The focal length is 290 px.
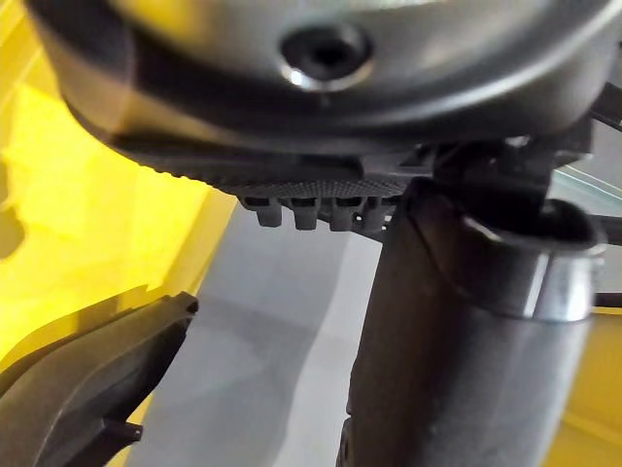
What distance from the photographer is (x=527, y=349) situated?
0.139ft

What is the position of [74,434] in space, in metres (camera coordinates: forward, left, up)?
(0.196, 0.171, -0.125)

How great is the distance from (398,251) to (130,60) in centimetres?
5.5

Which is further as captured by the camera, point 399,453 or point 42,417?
point 42,417

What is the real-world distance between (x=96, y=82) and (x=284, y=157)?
31 millimetres

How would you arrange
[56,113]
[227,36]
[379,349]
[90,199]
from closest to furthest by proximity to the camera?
[227,36]
[379,349]
[56,113]
[90,199]

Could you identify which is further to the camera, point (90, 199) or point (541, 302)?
point (90, 199)

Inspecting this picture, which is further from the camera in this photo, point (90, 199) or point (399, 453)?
point (90, 199)

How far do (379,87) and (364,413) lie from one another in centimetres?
6.9

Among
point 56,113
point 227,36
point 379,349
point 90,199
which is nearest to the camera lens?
point 227,36

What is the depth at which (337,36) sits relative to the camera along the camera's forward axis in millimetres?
39

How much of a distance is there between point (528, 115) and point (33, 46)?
0.539 feet

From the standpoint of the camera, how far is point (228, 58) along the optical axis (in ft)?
0.132

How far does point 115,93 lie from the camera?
0.045m

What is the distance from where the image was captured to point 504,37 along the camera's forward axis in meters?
0.037

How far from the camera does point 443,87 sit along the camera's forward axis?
42 millimetres

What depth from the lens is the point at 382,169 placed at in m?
0.058

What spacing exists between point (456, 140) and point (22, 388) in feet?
0.706

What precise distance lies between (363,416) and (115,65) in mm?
84

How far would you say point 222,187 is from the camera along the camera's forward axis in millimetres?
81

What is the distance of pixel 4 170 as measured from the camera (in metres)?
0.113

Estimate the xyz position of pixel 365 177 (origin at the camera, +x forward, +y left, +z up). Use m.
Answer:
(0.063, -0.009, 0.016)

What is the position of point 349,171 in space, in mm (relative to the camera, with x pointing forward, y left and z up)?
(60, -5, 16)
